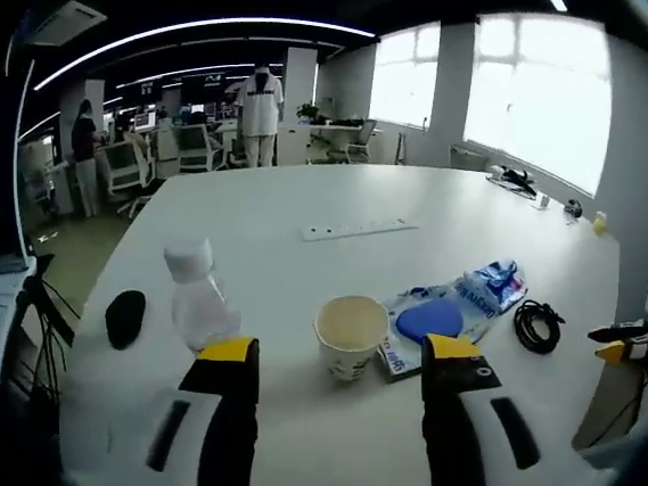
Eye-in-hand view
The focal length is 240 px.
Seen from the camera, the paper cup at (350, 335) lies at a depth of 250 mm.
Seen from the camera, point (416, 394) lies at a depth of 215 mm.
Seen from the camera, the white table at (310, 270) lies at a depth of 403 mm.
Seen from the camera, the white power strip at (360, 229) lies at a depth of 536 mm.
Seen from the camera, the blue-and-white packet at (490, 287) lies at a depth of 333 mm.
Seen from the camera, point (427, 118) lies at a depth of 2910 mm.
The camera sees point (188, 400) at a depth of 58 mm.
